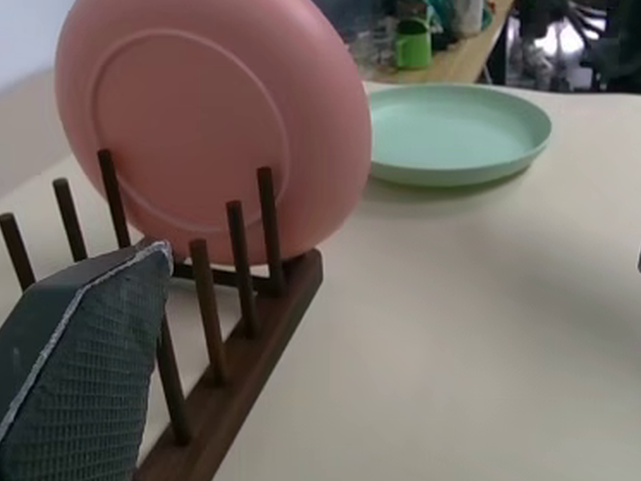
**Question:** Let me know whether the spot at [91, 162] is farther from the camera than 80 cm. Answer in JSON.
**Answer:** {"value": false}

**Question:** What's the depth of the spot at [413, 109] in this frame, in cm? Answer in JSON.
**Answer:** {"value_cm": 65.8}

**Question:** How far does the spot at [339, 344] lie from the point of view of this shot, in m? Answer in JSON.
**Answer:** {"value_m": 0.369}

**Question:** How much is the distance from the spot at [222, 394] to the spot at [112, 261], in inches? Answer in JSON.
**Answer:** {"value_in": 9.3}

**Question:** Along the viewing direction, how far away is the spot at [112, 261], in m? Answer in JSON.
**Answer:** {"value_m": 0.092}

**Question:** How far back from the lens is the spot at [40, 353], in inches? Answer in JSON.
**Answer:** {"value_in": 2.7}

